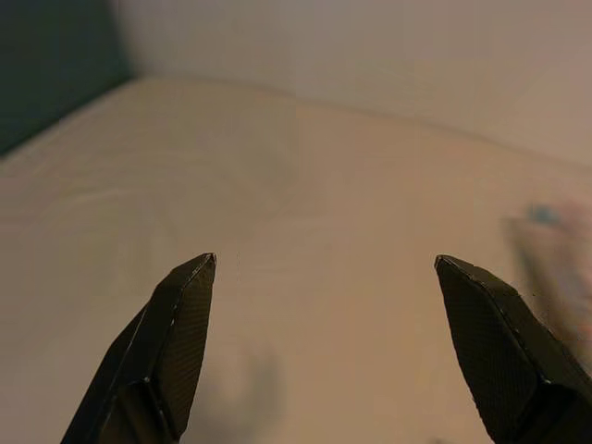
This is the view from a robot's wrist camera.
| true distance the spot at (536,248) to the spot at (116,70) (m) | 0.919 |
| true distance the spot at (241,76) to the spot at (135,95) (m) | 0.241 |
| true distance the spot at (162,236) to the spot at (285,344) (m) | 0.234 |
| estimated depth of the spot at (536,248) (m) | 0.474 |
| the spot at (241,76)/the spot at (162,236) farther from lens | spot at (241,76) |
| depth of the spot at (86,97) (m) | 0.834 |
